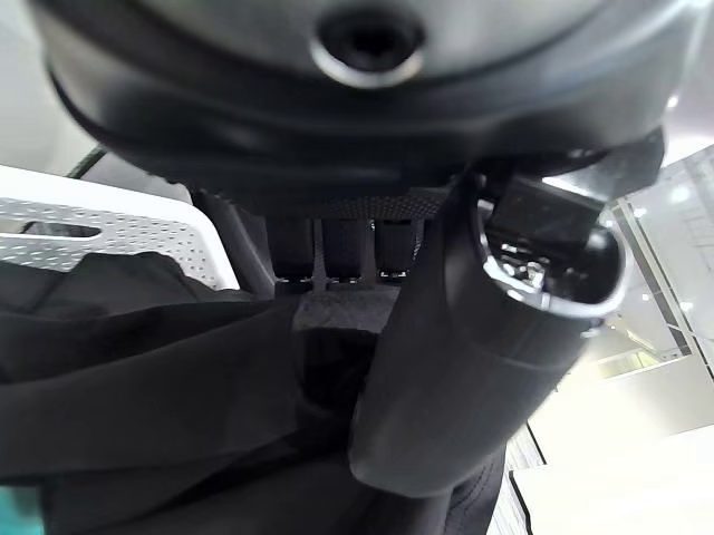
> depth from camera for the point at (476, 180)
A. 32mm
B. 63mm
B
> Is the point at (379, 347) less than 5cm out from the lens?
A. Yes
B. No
B
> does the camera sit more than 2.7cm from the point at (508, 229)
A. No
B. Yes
B
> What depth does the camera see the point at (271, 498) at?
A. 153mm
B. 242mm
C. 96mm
C
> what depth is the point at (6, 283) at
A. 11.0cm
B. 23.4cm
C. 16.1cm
B
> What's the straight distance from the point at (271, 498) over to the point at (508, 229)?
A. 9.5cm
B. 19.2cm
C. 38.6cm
A
